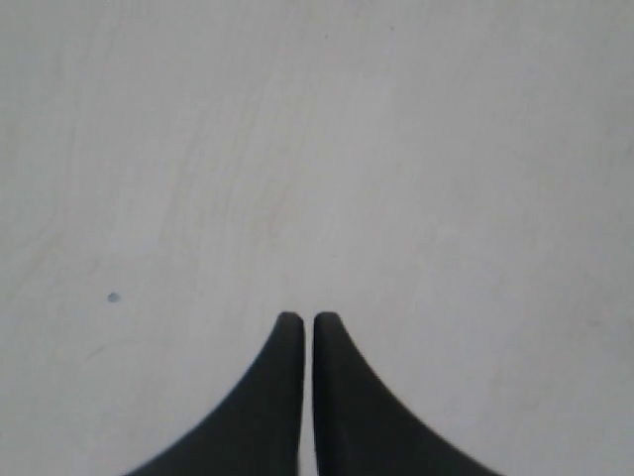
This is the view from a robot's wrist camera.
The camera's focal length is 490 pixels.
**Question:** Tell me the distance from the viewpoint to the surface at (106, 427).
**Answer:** I'd say 21.3 cm.

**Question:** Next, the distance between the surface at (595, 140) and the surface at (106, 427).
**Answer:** Around 25.2 cm, point to point.

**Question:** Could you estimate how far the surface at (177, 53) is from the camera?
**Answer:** The surface at (177, 53) sits about 19.3 cm away.

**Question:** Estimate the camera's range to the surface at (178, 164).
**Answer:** 20.0 cm, roughly.

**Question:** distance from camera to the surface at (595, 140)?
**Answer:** Roughly 22.4 cm.

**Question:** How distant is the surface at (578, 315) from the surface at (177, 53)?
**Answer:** 21.7 cm or so.

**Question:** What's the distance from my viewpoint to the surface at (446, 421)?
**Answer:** I'd say 23.6 cm.

